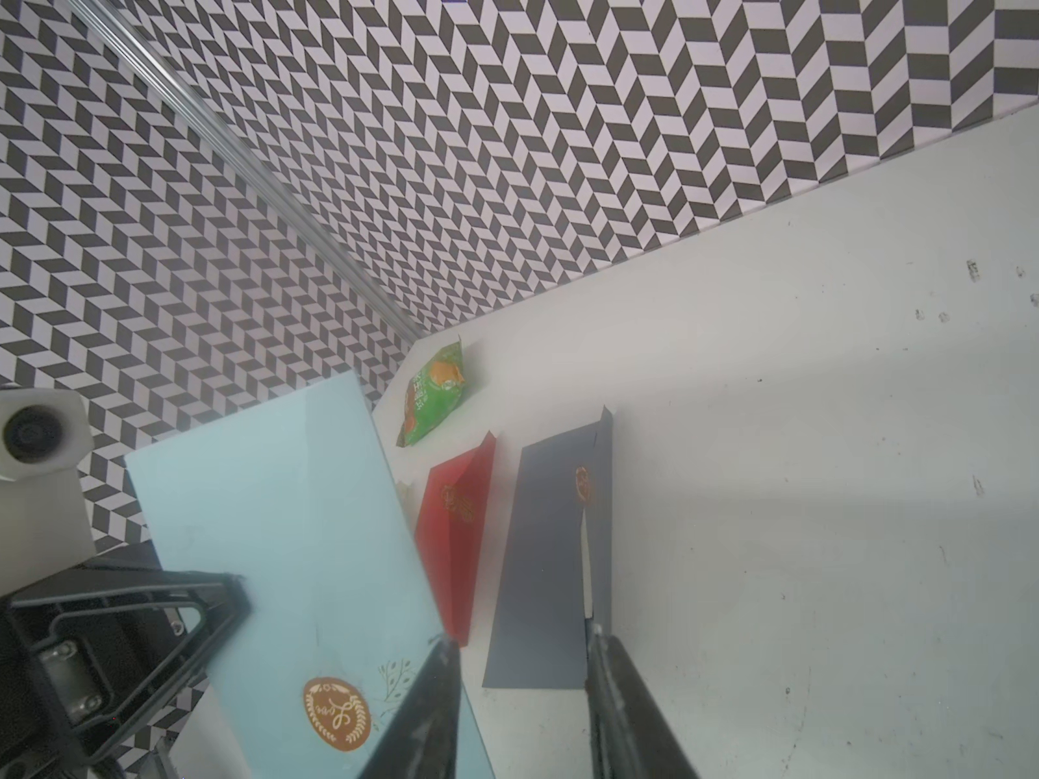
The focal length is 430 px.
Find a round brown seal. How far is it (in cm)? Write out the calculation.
Position in the image: (336, 709)
Opposite edges: (320, 677), (355, 747)
Apparent span = sqrt((355 - 320)^2 + (747 - 677)^2) = 78 px
True span: about 2.9 cm
Distance = focal length * true span / apparent span = 430 * 2.9 / 78 = 16.0 cm
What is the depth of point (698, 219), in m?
0.501
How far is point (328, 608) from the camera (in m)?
0.151
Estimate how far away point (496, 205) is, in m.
0.601
